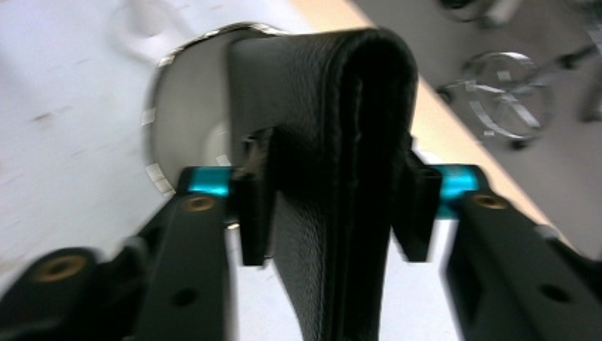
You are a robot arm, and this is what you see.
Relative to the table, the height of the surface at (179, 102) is 63 mm.
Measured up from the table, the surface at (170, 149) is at 54 mm.
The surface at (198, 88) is 62 mm above the table.
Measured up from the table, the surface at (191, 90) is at 64 mm.
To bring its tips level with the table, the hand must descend 162 mm.
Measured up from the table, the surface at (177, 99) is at 65 mm.
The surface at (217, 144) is 18 mm above the table.
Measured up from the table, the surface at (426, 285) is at 0 mm.
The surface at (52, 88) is 0 mm above the table.
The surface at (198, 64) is 77 mm above the table.
